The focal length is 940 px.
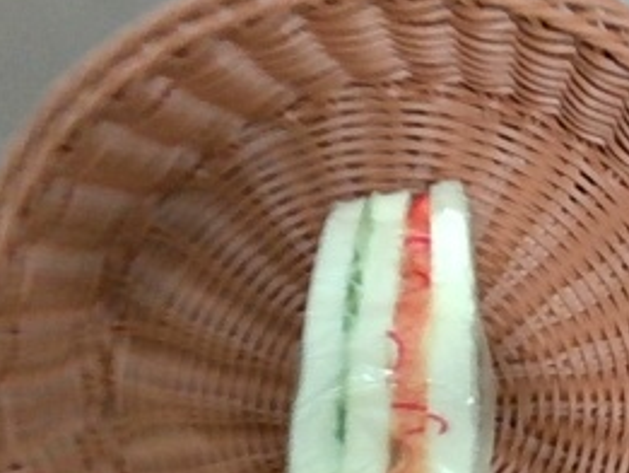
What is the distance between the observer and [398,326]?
267 millimetres

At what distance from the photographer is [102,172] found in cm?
32.1

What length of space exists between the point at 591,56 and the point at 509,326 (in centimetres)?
9.7

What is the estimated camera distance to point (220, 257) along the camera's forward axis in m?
0.340

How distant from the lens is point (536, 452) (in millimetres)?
320

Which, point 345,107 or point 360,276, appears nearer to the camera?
point 360,276

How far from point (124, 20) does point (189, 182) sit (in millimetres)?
63

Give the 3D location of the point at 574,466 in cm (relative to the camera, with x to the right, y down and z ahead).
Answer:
(9.1, 8.1, 31.7)

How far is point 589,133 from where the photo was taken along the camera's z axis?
30.7cm

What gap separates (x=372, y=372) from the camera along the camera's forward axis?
0.259m

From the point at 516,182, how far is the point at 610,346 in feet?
0.215

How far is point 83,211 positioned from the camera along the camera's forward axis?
0.326 m

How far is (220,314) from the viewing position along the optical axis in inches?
13.46

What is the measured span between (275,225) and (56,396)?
0.313 feet

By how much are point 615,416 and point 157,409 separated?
163mm

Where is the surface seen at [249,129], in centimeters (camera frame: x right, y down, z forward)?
(-2.1, -3.7, 33.3)

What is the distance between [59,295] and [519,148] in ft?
0.535

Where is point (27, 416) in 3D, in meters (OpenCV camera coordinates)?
(-0.094, 0.061, 0.336)

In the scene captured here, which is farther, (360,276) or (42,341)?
(42,341)

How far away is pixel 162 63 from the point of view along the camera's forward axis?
0.977 ft
